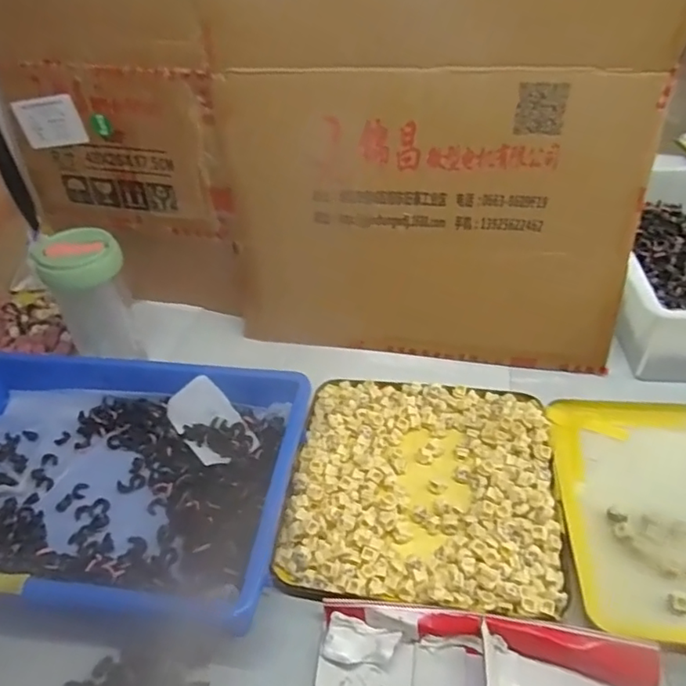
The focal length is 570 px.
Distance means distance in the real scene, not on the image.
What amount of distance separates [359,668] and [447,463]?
0.660 ft

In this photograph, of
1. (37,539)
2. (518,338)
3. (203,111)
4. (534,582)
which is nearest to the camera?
(534,582)

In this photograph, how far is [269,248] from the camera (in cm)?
64.6

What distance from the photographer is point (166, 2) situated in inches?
19.89

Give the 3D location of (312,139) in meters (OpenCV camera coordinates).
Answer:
(-0.030, -0.203, 0.572)

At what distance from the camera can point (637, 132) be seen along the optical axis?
524 millimetres

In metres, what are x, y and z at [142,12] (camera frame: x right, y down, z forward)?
(-0.181, -0.299, 0.517)

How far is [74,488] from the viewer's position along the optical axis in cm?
54.7

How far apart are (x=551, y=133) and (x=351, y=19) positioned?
0.697ft

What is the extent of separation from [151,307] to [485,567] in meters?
0.512

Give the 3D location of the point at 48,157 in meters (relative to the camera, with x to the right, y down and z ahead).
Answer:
(-0.334, -0.210, 0.649)

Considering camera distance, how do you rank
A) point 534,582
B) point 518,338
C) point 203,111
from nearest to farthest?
point 534,582 → point 203,111 → point 518,338

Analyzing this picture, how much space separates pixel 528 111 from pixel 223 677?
541 mm

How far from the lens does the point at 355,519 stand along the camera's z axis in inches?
19.33

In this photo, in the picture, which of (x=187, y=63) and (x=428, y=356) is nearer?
(x=187, y=63)

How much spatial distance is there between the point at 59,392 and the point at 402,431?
1.242ft

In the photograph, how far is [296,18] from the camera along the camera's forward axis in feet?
1.641

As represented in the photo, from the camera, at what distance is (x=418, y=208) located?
595mm

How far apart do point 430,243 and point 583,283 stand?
16.3 centimetres

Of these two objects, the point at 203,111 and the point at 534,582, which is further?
the point at 203,111

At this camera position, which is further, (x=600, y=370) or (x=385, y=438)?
(x=600, y=370)

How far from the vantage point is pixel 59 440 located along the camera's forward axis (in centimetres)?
58.9

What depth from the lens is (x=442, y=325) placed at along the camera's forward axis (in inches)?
26.29
